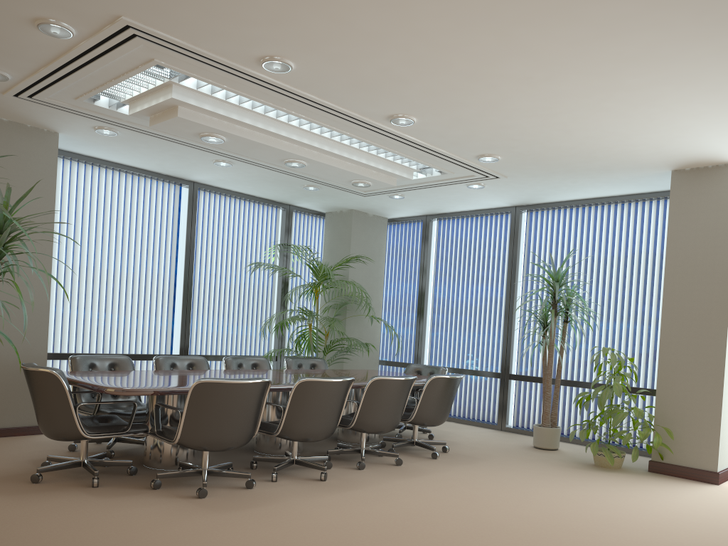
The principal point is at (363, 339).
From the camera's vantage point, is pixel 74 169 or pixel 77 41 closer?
pixel 77 41

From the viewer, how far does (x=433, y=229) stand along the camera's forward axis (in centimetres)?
952

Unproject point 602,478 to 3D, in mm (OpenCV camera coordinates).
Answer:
(2249, 1305, 5910)

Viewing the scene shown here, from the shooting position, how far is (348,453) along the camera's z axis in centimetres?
592

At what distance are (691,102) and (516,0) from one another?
6.52 ft

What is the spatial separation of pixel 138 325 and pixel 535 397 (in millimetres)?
5210

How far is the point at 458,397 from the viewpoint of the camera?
29.9 ft

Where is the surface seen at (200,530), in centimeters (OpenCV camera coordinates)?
(-98, 114, 375)

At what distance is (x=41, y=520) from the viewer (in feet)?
12.4

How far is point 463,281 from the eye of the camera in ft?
30.1

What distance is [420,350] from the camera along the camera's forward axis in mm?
9483

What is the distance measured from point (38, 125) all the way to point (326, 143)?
2.81 m

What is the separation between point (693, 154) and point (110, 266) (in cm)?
637

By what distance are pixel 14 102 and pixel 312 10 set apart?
3.36 m

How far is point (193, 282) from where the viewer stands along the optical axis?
841 centimetres

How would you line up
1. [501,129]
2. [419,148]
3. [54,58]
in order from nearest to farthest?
[54,58] → [501,129] → [419,148]

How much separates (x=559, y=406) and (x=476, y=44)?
17.5 ft

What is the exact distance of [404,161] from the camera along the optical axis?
262 inches

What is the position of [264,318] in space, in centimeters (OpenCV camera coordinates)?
(-147, -32, 924)

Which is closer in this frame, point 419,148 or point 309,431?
point 309,431

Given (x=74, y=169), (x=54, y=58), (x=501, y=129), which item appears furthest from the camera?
(x=74, y=169)

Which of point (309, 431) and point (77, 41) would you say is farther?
point (309, 431)

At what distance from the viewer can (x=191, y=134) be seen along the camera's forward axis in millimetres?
5426
